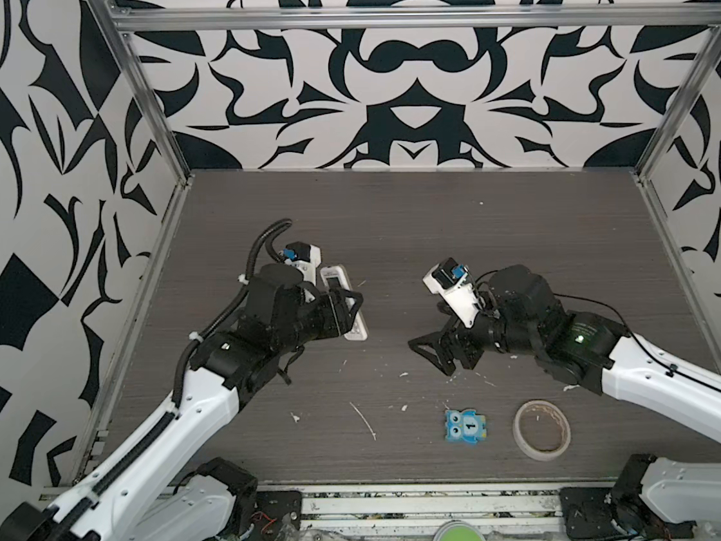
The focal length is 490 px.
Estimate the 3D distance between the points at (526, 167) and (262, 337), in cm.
88.6
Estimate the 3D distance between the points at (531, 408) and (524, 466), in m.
0.094
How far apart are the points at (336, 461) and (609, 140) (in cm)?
96.1
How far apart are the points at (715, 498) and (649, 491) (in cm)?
9.6
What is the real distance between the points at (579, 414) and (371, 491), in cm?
37.4
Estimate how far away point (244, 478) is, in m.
0.668
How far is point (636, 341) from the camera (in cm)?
54.1
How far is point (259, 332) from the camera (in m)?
0.600
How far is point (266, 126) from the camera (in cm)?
116.6
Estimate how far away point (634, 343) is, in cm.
53.9
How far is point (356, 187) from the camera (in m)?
1.249
